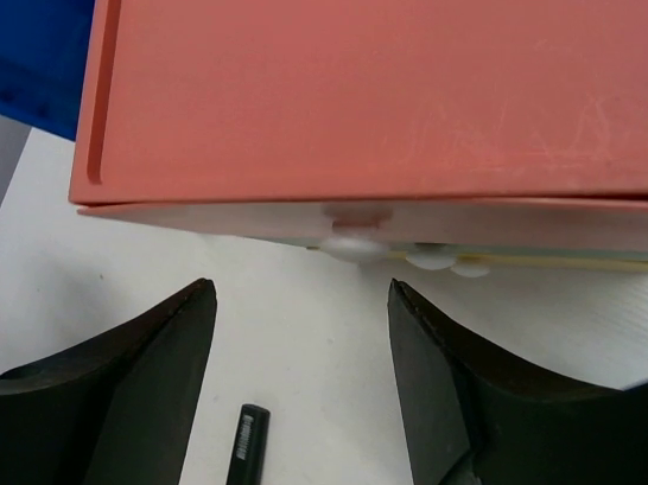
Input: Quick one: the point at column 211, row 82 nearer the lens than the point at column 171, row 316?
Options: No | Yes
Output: No
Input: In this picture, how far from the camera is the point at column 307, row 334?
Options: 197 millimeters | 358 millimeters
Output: 358 millimeters
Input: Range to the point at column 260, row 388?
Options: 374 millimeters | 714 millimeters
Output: 374 millimeters
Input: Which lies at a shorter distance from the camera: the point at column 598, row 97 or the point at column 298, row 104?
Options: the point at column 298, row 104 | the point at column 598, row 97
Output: the point at column 598, row 97
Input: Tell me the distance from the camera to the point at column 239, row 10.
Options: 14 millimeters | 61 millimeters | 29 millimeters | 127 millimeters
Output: 127 millimeters
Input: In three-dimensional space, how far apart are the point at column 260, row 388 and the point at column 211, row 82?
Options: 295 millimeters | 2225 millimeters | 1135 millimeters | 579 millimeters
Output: 295 millimeters
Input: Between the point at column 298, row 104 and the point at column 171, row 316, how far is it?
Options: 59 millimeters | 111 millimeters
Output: 59 millimeters
